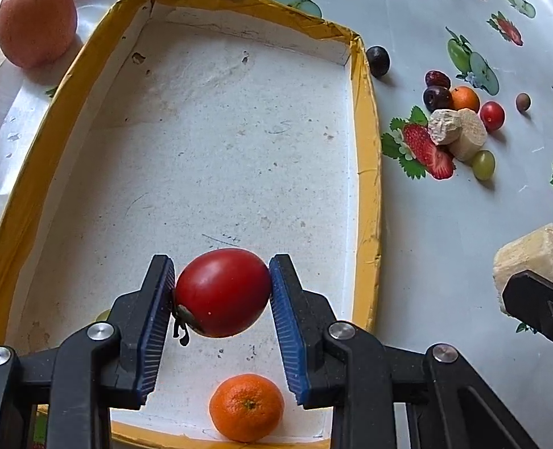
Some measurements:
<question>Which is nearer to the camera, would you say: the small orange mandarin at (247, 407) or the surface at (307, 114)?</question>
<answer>the small orange mandarin at (247, 407)</answer>
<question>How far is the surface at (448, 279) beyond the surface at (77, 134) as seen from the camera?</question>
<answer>51 mm</answer>
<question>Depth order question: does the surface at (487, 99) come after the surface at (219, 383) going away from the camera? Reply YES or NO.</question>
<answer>YES</answer>
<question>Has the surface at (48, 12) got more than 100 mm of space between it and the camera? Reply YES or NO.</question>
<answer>YES</answer>
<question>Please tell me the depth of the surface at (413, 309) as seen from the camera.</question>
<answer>223 mm</answer>
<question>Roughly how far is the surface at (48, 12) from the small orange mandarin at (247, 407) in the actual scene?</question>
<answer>277 mm</answer>
